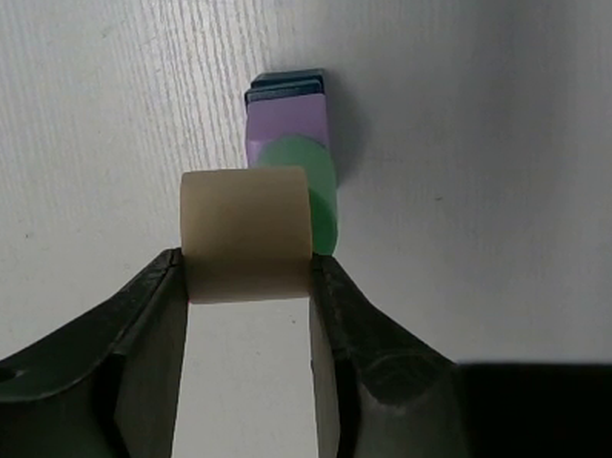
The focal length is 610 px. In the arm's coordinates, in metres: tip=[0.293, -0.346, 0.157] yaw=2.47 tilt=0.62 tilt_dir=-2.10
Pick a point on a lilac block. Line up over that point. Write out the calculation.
Lilac block: at (294, 116)
Going straight down, the gripper lands at: (249, 267)
Error right in the image ≈ 0.005 m
Error up in the image ≈ 0.026 m
Image right, in the arm's axes = (cos(yaw), sin(yaw)) = (cos(2.47), sin(2.47)) = (-0.783, 0.622)
Image up, in the arm's axes = (-sin(yaw), cos(yaw)) = (-0.622, -0.783)
Move = error right * image right + error up * image up = 0.005 * (-0.783, 0.622) + 0.026 * (-0.622, -0.783) = (-0.020, -0.017) m
Goal = tip + move = (0.293, -0.346) + (-0.020, -0.017) = (0.273, -0.363) m
Distance to move = sqrt((-0.020)^2 + (-0.017)^2) = 0.026 m
Already lined up (within 0.02 m)? 0.026 >= 0.02, so no
